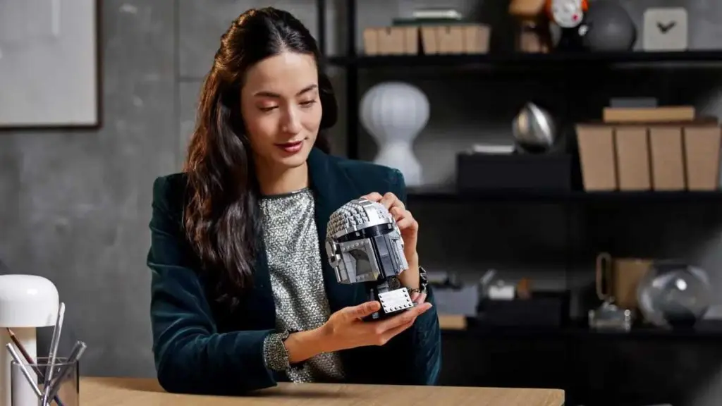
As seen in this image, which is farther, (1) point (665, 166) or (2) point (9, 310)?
(1) point (665, 166)

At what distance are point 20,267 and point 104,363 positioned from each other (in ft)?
1.48

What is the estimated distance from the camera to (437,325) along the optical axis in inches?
77.2

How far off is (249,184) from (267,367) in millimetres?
423

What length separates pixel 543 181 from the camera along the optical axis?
313cm

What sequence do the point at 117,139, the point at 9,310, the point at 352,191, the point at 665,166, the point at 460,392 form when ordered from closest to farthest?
the point at 9,310 < the point at 460,392 < the point at 352,191 < the point at 665,166 < the point at 117,139

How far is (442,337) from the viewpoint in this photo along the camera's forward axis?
126 inches

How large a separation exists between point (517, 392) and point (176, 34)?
2337mm

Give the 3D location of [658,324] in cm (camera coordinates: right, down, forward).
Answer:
(86, 35, 311)

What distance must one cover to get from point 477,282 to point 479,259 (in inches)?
2.9

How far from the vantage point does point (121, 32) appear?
12.1 feet

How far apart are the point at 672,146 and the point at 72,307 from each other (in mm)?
2098

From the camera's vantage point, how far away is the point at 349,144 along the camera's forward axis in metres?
3.38

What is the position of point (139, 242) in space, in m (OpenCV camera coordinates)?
(-0.77, 0.14, 3.74)

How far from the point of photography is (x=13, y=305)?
55.2 inches

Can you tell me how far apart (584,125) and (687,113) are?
288 millimetres

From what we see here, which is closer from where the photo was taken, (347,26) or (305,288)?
(305,288)

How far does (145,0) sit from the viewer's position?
367cm

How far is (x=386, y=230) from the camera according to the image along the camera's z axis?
1.57 m

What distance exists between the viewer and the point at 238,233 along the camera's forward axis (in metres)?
1.93

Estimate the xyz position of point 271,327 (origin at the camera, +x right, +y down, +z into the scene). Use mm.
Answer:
(-162, 225, 1954)

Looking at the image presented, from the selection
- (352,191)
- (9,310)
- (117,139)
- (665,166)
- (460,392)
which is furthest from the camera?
(117,139)
